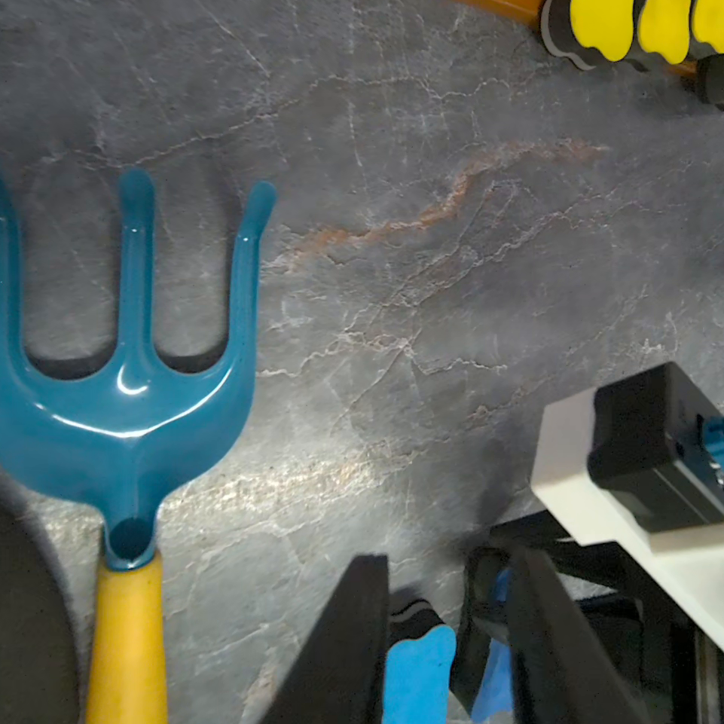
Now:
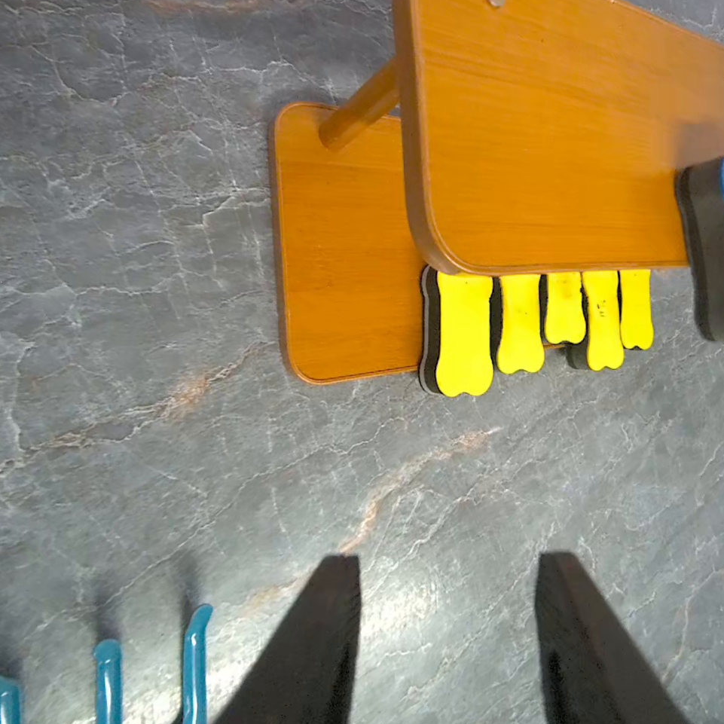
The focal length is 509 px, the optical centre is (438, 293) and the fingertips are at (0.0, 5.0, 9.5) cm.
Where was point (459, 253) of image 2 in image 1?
out of view
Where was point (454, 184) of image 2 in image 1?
out of view
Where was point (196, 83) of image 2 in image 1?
out of view
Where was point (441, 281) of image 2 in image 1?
out of view
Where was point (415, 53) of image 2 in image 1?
out of view
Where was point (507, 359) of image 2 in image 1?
[648, 29]
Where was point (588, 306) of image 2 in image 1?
out of view
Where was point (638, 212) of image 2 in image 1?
out of view
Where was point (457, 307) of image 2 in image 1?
out of view
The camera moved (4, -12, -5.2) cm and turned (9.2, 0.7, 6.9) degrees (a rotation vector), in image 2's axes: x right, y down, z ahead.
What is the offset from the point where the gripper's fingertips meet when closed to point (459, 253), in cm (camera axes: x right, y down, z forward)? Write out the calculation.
In image 1: out of view, so can't triangulate
Depth by eye ≈ 14.3 cm
Right of the camera = (x - centre x) · depth / focal length = (459 - 438) · 14.3 / 509 = 0.6 cm
Down from the camera = (y - centre y) · depth / focal length = (253 - 293) · 14.3 / 509 = -1.1 cm
Offset = (right, down, depth) - fingertips = (0.6, -1.1, 14.3) - (0.0, 5.0, 9.5) = (0.6, -6.1, 4.8) cm
If I closed now, would that point be between the fingertips? no
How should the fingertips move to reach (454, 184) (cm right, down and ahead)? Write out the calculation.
In image 1: out of view, so can't triangulate
Depth by eye ≈ 14.4 cm
Right of the camera ≈ 0.4 cm
Down from the camera ≈ -2.9 cm
Offset = (right, down, depth) - fingertips = (0.4, -2.9, 14.4) - (0.0, 5.0, 9.5) = (0.4, -7.9, 4.9) cm
If I closed now, would that point be between the fingertips? no
